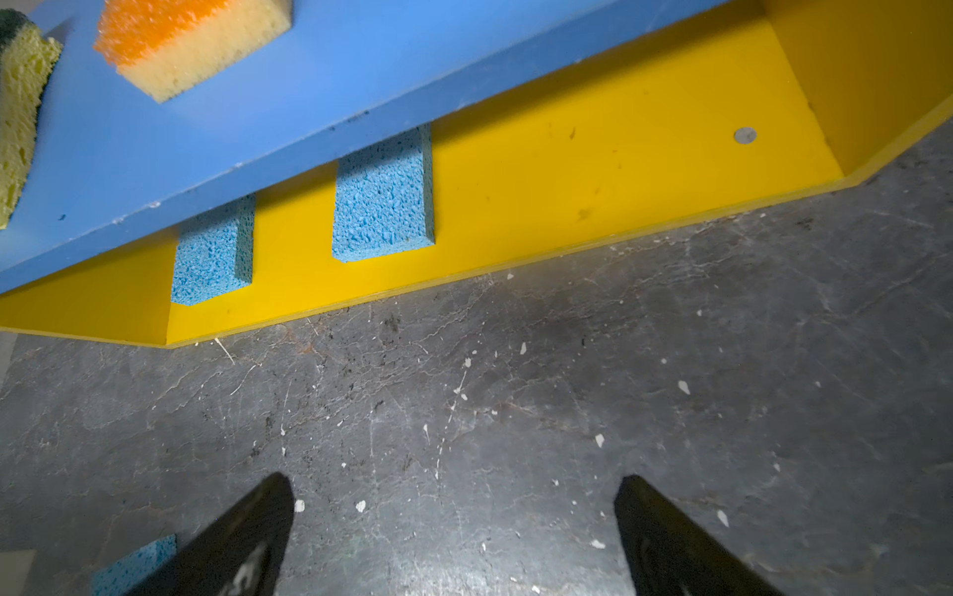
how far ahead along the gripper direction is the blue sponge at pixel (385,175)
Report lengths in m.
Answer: 0.188
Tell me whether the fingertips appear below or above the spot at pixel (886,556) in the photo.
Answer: above
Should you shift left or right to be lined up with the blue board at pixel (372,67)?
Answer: left
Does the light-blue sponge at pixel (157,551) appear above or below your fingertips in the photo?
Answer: below
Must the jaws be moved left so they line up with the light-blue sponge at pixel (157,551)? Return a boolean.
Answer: true
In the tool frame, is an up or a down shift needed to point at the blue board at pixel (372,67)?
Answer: up
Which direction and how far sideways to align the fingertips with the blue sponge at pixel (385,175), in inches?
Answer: left by 2.2
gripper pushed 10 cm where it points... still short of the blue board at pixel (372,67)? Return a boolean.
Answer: false
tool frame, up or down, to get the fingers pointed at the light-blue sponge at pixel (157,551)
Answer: down
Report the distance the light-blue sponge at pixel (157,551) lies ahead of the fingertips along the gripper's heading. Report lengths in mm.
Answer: 90
